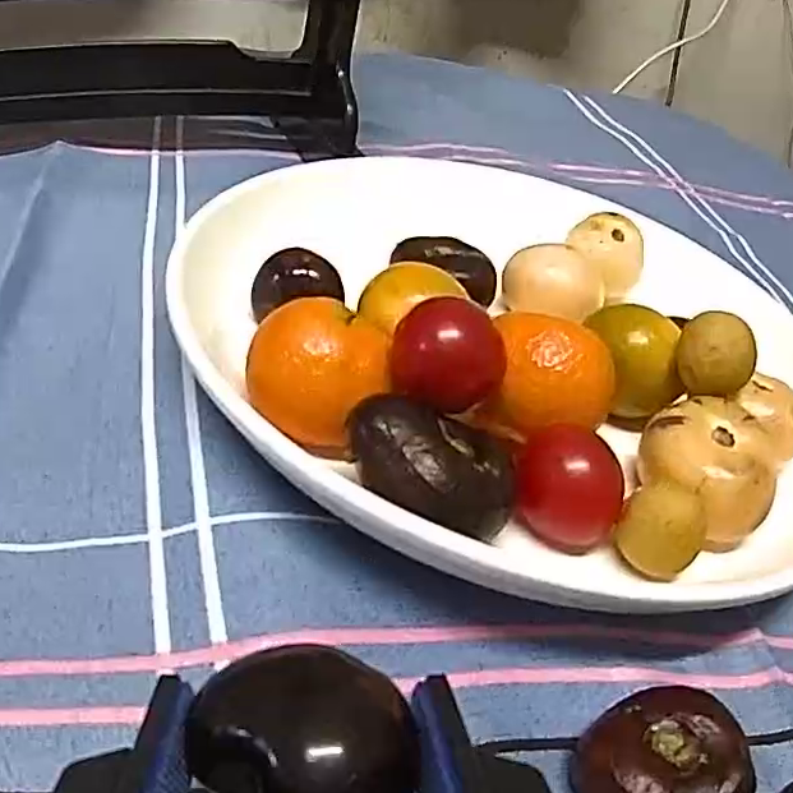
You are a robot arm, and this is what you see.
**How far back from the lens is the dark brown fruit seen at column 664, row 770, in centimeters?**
Around 14.9 centimeters.

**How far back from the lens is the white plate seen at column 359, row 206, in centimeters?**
Around 31.7 centimeters.

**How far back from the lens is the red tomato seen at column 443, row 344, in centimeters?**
Around 19.3 centimeters.

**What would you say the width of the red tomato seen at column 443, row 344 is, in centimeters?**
3.0 centimeters wide.

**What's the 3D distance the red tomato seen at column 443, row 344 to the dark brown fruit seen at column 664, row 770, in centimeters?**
I'd say 11.5 centimeters.

